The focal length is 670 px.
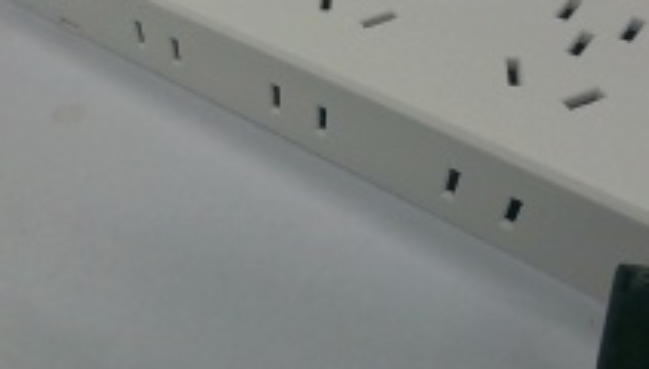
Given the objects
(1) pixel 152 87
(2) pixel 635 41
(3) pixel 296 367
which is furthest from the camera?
(1) pixel 152 87

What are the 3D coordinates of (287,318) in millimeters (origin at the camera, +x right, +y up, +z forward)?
(-8, -26, 131)

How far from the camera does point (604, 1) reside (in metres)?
0.15

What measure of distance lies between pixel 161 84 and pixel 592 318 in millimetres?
114

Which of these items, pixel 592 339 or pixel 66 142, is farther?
pixel 66 142

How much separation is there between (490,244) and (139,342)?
74 millimetres

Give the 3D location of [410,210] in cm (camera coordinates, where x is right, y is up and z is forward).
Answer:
(1.8, -0.6, 14.9)

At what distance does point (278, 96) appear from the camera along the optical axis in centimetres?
15.4

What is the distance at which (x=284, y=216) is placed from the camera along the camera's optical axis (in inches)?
5.81

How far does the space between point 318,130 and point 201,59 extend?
0.04 metres

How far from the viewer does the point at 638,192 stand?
123 mm

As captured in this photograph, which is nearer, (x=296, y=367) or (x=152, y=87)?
(x=296, y=367)

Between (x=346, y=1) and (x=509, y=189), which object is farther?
(x=346, y=1)

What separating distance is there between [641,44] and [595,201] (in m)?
0.04

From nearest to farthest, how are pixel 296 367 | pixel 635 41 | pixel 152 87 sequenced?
1. pixel 296 367
2. pixel 635 41
3. pixel 152 87

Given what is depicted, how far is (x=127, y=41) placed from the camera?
0.18 m

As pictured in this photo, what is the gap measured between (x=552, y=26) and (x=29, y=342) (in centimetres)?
12.5

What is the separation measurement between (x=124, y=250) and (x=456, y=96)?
7.5cm

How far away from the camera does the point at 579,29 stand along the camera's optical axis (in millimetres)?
149

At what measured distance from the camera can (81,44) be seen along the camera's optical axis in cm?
18.6

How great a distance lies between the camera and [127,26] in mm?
172

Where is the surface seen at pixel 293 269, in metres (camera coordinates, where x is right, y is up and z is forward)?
(-0.007, -0.018, 0.139)

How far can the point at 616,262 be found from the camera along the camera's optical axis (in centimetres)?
12.8
